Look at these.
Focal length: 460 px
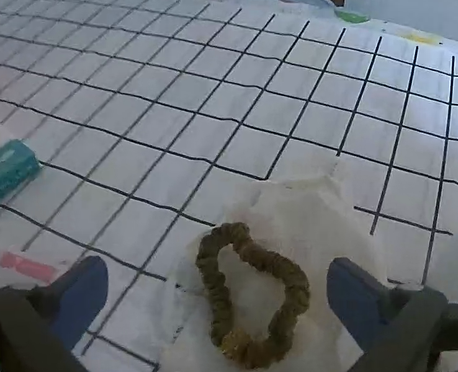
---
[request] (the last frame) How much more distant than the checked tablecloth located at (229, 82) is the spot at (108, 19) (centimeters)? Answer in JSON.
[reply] {"result_cm": 9.0}
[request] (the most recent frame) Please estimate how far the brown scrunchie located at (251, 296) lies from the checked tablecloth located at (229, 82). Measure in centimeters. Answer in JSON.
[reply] {"result_cm": 21.1}
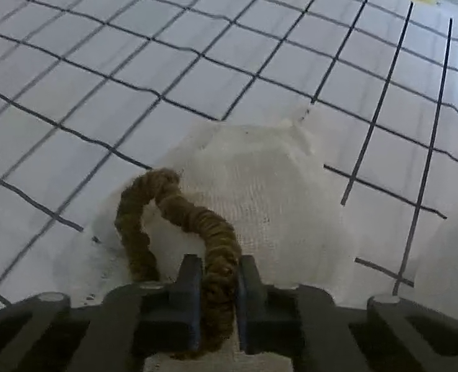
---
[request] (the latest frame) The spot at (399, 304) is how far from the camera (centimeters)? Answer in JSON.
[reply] {"result_cm": 8.8}
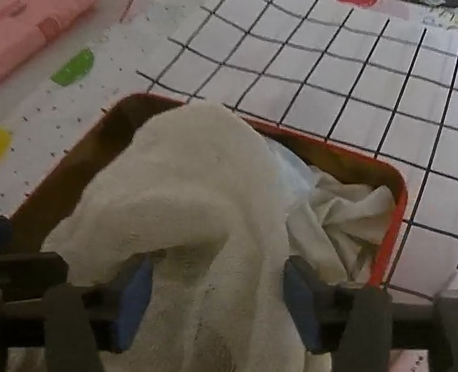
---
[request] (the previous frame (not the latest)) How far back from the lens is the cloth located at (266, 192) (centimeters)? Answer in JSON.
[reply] {"result_cm": 18.0}
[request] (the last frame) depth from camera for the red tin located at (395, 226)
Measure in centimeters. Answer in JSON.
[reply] {"result_cm": 20.3}
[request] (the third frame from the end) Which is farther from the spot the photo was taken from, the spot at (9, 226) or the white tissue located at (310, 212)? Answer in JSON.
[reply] {"result": "spot at (9, 226)"}
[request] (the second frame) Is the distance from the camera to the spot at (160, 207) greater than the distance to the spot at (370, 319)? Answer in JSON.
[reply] {"result": true}
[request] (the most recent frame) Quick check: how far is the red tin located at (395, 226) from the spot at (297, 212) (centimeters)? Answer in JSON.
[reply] {"result_cm": 4.8}
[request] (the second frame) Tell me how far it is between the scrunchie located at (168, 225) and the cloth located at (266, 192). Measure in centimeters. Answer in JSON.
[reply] {"result_cm": 4.0}
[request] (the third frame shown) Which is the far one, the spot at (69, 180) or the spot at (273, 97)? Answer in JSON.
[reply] {"result": "spot at (273, 97)"}
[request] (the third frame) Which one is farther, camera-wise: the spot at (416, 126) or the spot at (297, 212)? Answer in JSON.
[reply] {"result": "spot at (416, 126)"}
